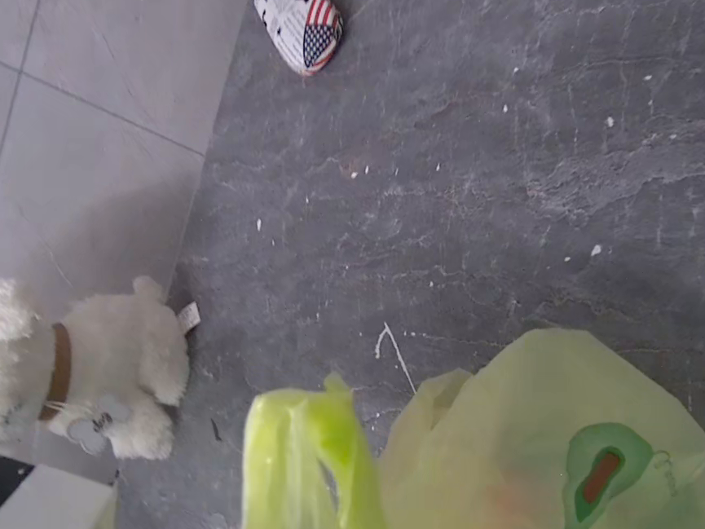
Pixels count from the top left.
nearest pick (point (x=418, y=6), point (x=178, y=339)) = point (x=418, y=6)
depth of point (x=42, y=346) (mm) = 497
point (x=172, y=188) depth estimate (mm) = 728
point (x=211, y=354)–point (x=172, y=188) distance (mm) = 261
